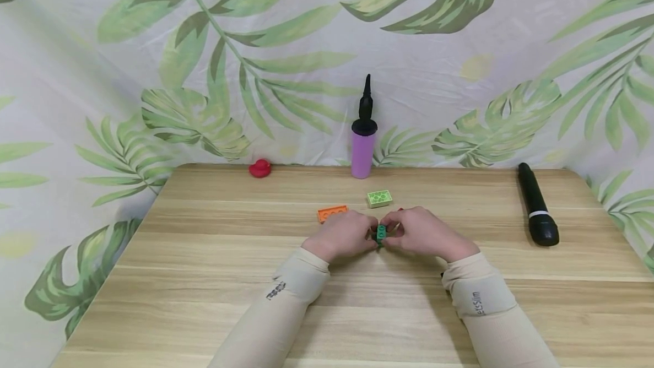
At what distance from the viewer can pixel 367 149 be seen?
0.568m

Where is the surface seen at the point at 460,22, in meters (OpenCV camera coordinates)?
(0.181, -0.244, 0.348)

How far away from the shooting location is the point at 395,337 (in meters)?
0.425

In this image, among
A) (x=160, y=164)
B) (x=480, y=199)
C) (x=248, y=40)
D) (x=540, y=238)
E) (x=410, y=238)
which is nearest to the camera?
(x=248, y=40)

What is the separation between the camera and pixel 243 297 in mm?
480

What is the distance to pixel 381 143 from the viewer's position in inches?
23.71

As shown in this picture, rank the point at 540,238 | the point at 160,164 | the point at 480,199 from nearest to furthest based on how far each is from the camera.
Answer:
the point at 540,238, the point at 480,199, the point at 160,164

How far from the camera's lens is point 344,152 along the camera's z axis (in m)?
0.647

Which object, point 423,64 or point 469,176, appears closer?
point 423,64

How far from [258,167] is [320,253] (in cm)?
32.0

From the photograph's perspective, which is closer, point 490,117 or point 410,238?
point 410,238

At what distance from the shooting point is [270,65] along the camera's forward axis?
1.393ft

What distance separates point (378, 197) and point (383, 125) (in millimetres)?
172

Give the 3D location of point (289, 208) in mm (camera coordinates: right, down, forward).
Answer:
(-81, 61, 594)

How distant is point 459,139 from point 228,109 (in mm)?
467

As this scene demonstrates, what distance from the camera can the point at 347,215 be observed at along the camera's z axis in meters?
0.462

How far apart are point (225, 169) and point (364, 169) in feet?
1.147

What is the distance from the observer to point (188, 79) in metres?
0.422

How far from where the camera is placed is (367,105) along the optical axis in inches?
18.88

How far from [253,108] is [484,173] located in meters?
0.566

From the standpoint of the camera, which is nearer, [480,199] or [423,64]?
[423,64]

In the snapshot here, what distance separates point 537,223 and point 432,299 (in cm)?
27.2

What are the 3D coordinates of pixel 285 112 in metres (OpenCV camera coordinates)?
(-0.080, -0.153, 0.518)
